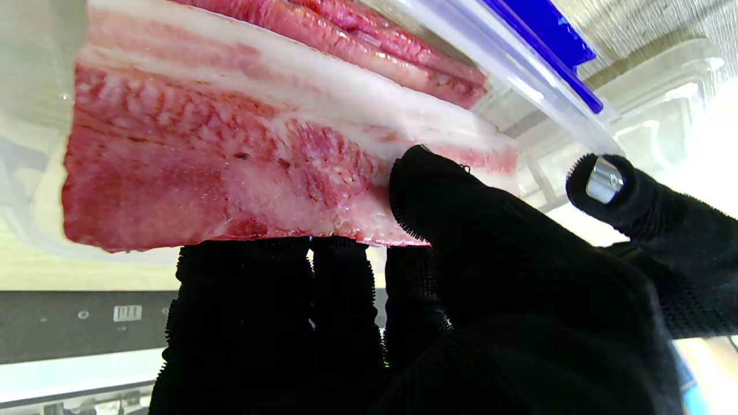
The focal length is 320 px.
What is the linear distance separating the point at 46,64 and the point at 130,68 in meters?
0.087

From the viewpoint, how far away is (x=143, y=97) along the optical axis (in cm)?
7.1

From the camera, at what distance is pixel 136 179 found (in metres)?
0.072

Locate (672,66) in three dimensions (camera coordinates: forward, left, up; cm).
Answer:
(16.8, -17.2, 7.8)

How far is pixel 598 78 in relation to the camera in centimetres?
17.9

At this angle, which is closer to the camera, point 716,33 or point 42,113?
point 42,113

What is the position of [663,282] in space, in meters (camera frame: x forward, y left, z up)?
(0.130, -0.128, -0.030)

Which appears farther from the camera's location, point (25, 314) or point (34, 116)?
point (25, 314)

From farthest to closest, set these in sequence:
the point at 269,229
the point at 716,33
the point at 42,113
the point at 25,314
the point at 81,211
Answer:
1. the point at 25,314
2. the point at 716,33
3. the point at 42,113
4. the point at 269,229
5. the point at 81,211

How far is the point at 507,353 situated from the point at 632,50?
19.7 centimetres

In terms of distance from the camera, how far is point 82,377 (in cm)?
29.8

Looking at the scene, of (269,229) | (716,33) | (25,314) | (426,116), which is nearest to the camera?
(269,229)

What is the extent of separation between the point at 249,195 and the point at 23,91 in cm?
12.5

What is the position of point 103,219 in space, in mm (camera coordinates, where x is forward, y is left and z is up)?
(68, 55, -2)

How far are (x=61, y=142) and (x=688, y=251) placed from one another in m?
0.272

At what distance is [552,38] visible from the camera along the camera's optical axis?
0.392ft

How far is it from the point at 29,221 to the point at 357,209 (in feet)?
0.790

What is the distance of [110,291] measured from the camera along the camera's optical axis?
34.4 cm

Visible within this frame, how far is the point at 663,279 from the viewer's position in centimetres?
12.9

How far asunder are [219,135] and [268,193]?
19 millimetres

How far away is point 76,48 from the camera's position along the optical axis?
115mm

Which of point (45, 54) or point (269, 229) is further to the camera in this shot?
point (45, 54)

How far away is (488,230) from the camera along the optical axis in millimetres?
68
